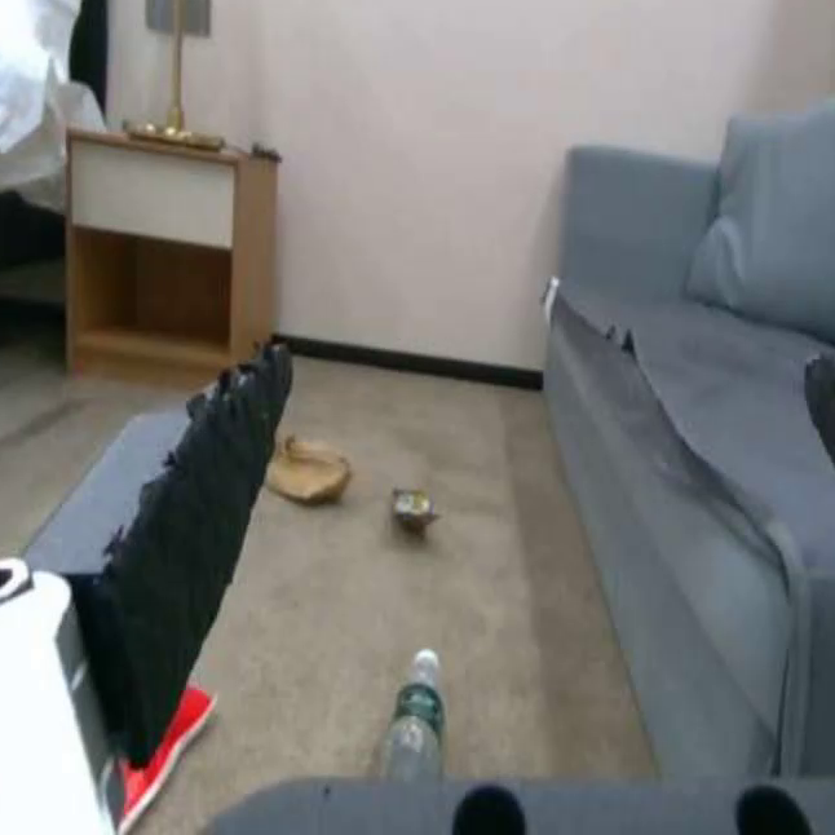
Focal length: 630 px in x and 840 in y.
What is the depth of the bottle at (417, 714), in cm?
70.3
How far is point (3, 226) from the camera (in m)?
1.434
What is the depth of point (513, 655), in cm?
88.6
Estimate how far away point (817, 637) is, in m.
0.451
